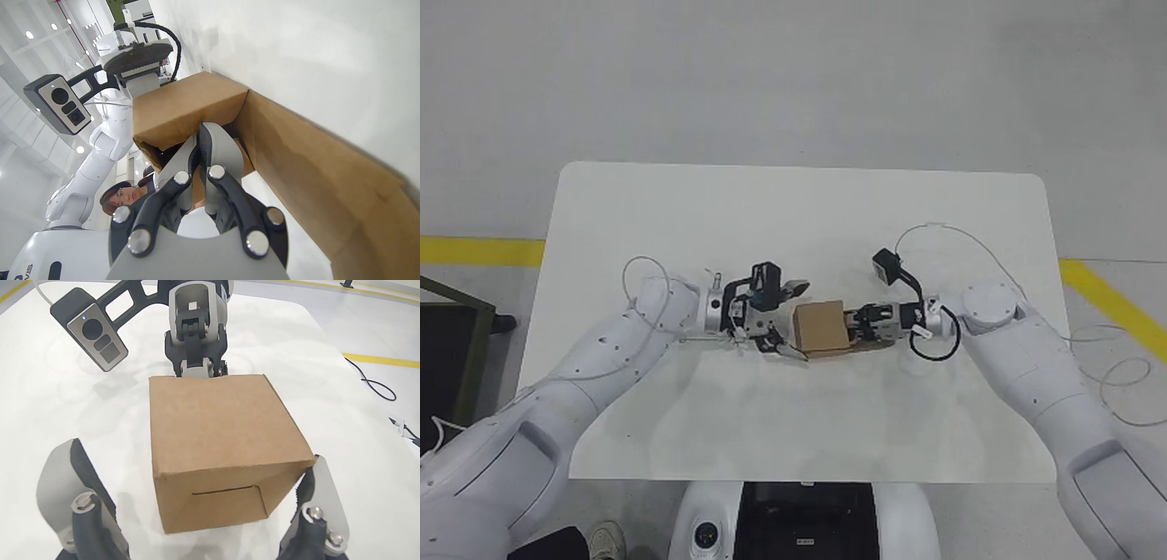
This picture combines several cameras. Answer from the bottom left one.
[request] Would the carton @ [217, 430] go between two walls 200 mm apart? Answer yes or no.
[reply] yes
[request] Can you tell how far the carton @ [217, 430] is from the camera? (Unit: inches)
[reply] 4 in
